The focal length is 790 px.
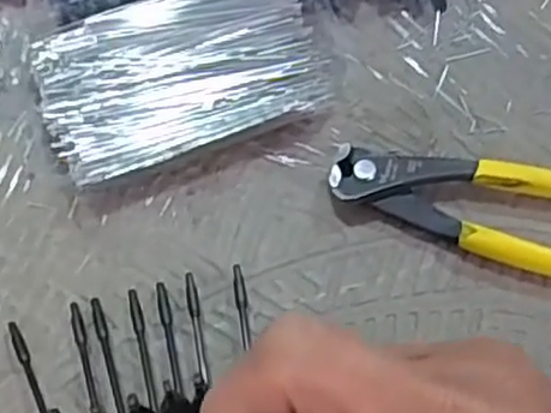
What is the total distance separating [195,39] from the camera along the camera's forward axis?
391 millimetres

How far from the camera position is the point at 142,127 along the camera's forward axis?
0.376 metres

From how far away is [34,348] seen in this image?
1.100ft

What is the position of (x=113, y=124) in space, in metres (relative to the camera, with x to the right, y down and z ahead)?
(-0.072, -0.036, 0.374)

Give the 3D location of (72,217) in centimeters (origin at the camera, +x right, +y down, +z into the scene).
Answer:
(-8.9, 0.6, 36.5)

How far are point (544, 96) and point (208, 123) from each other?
0.524 ft

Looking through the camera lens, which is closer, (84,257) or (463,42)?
(84,257)

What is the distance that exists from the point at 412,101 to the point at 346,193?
0.065 meters

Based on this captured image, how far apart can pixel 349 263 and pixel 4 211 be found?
156 millimetres

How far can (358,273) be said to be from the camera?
13.44 inches

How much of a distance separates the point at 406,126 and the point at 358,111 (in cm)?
2.4

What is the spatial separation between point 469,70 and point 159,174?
0.512ft

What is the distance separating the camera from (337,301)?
0.337m

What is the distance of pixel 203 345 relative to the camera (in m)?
0.334

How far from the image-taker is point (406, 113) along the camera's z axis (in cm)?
37.6

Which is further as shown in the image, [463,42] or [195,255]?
[463,42]

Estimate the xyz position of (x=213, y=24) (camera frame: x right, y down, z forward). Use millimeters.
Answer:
(-28, -85, 393)

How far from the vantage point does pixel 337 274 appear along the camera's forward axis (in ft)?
1.122

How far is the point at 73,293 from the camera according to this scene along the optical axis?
34.6 centimetres

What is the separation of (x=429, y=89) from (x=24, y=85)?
0.632 feet
